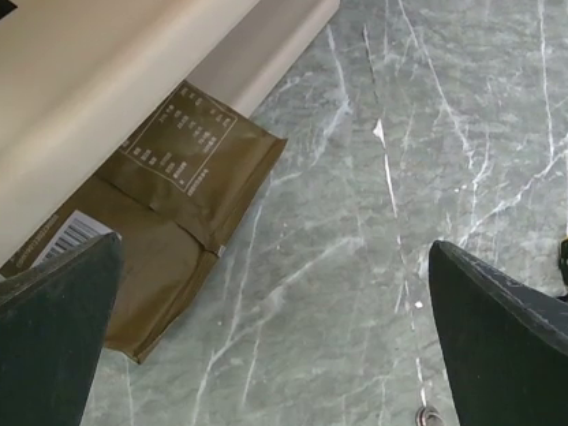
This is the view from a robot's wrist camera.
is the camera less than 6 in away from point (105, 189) No.
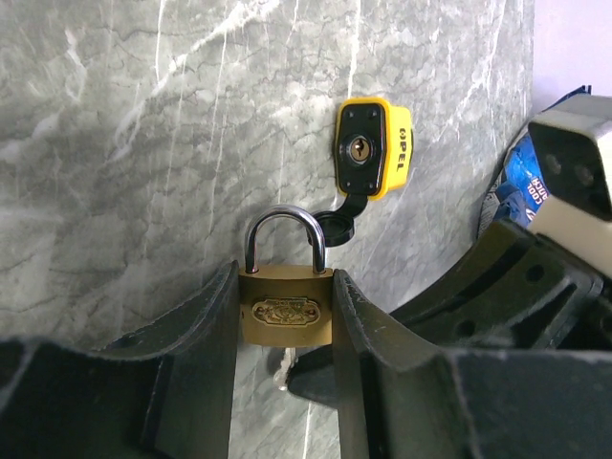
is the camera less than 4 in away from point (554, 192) No.
